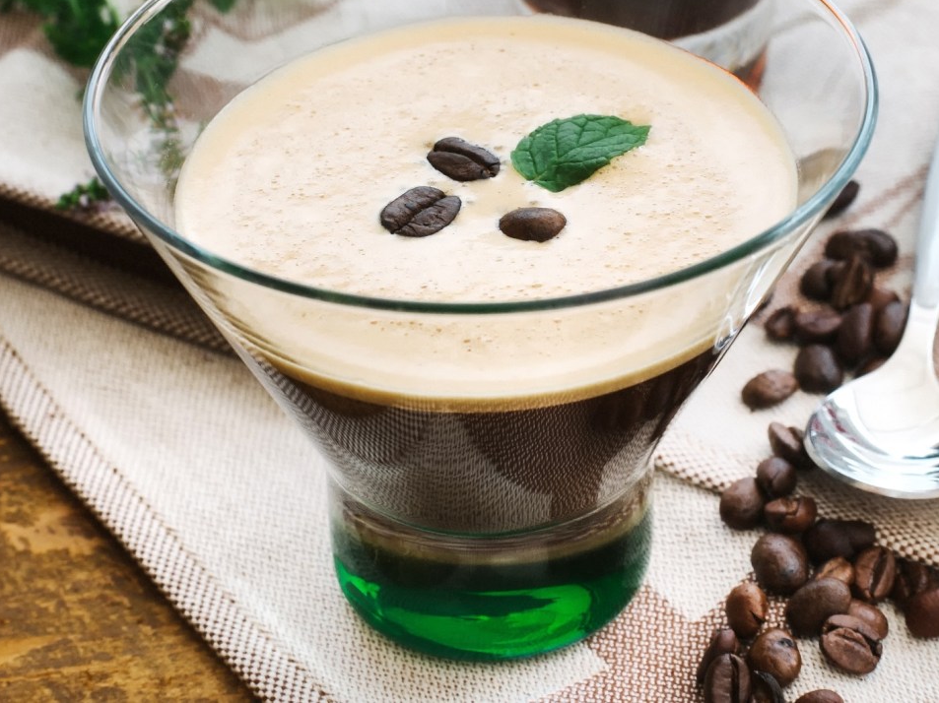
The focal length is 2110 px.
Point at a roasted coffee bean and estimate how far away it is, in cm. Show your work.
Location: (420, 212)
Opposite edges: (380, 220), (460, 203)
Span in pixels = sqrt((460 - 380)**2 + (220 - 203)**2) = 82 px
Real span ~ 1.2 cm
Depth = focal length * real span / span in pixels = 2110 * 1.2 / 82 = 30.9 cm
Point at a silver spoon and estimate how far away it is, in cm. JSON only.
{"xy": [908, 390], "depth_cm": 37.3}
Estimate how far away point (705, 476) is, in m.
0.367
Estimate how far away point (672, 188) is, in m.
0.318
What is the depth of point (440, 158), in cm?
32.2
